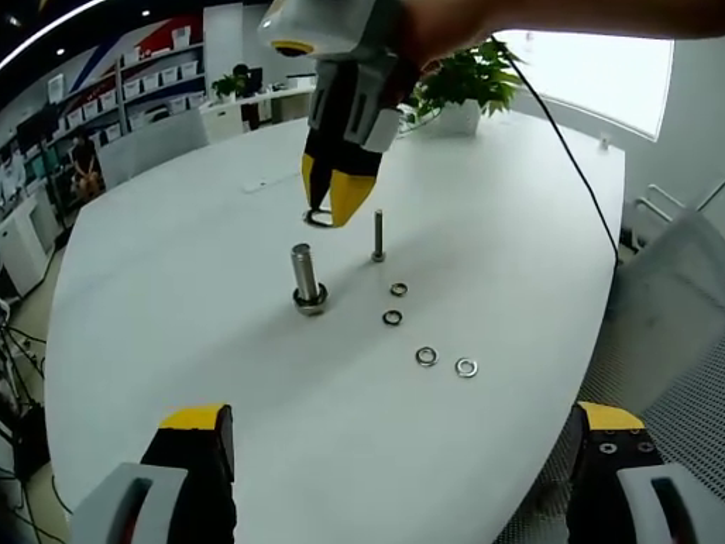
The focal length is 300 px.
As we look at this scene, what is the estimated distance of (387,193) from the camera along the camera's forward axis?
0.497 metres

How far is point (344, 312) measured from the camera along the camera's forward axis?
0.946 feet

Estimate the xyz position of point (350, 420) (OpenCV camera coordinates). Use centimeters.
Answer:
(-1.1, 11.0, 20.2)

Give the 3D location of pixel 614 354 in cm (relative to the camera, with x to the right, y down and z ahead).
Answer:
(25.9, 8.5, 21.9)

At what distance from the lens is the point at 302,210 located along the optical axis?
45.6 cm

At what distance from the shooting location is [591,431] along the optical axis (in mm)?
71

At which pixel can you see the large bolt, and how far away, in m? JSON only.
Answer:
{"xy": [308, 278], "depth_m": 0.266}

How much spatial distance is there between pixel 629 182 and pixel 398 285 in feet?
8.818

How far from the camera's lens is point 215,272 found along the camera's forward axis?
342 millimetres

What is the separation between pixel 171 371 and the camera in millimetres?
231

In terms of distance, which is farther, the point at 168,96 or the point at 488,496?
the point at 168,96

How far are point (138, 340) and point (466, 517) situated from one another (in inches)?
13.64

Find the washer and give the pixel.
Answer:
(316, 217)

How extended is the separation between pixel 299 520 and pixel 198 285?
0.282 m

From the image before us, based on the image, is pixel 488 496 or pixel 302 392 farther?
pixel 302 392

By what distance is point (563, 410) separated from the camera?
0.188m

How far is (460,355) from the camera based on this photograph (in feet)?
0.795

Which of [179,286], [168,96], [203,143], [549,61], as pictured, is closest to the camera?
[179,286]

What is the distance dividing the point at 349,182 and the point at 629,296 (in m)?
0.368
